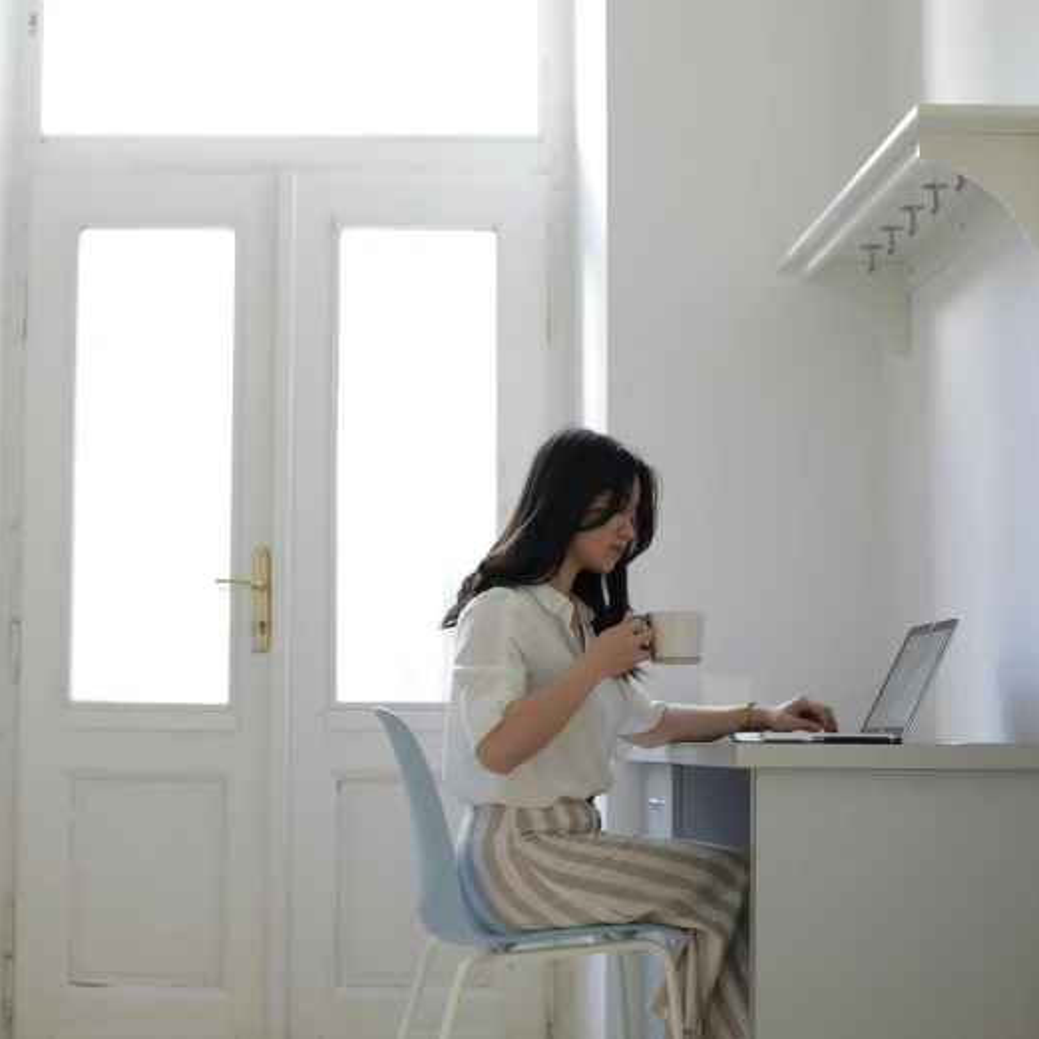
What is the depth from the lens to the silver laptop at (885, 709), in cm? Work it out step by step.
Opposite edges: (753, 741), (955, 619)
Real span across the view ≈ 36.4 cm
Apparent span = √((955 - 753)² + (741 - 619)²) = 236 px
Focal length ≈ 1720 px
Depth = focal length · real span / apparent span = 1720 · 36.4 / 236 = 265.3 cm
